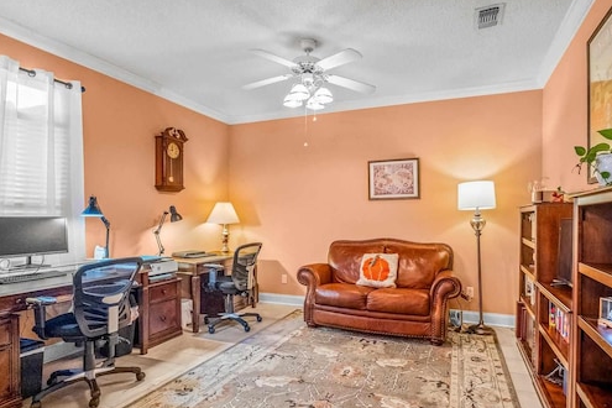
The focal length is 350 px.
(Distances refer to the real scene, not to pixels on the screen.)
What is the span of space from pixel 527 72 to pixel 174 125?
4.02m

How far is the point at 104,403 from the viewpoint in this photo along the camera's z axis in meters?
2.33

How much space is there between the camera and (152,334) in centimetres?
335

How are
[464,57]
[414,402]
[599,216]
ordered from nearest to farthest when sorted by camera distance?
[599,216] → [414,402] → [464,57]

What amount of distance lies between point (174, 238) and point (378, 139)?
2.82 meters

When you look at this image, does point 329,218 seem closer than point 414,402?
No

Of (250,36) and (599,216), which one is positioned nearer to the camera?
(599,216)

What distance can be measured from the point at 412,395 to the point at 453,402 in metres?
0.27

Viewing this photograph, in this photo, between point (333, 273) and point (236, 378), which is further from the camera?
point (333, 273)

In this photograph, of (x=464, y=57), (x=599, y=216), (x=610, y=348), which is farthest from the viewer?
(x=464, y=57)

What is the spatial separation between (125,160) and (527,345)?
14.2 feet

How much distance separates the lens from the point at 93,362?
8.22 feet

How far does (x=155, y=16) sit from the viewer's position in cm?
275

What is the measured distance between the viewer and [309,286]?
385 cm

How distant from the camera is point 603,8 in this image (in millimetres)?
2031

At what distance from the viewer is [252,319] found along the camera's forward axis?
414cm

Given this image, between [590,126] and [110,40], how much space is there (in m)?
3.75

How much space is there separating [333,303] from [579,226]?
8.30 ft

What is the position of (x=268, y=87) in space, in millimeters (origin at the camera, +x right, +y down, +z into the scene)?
(-406, -1333, 4101)

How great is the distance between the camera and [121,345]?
10.2ft

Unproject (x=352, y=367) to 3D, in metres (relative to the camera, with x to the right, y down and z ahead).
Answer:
(0.39, 1.34, 2.74)

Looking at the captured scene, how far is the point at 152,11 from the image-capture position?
8.80 ft

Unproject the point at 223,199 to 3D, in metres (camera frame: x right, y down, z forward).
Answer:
(-1.20, -0.05, 5.25)
